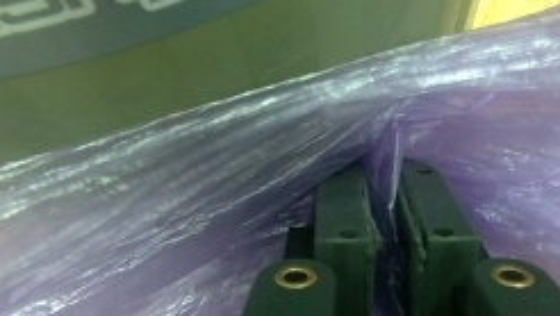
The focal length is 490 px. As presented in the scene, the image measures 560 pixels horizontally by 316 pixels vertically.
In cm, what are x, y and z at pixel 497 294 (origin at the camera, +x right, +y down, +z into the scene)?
(3.0, 1.9, 6.4)

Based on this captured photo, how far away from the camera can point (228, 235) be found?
0.111 meters

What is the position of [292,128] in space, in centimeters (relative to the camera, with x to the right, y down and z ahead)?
(0.3, -0.6, 9.9)

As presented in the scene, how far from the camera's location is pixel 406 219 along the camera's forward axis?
0.083 m

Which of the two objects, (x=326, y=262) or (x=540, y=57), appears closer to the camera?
(x=326, y=262)

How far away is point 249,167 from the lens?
0.103m

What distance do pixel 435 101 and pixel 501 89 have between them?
0.016m

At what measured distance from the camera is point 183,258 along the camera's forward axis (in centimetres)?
11.1

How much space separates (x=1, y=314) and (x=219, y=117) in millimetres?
65

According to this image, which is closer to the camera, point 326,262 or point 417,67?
point 326,262

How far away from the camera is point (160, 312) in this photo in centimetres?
11.5

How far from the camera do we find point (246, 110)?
0.096m

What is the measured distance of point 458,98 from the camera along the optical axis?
4.01 inches

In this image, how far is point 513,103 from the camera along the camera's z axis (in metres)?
0.104

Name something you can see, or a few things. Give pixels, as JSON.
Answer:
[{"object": "pinched film", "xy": [558, 137]}]

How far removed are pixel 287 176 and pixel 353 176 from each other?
14mm

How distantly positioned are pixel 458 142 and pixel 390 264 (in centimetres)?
3.5
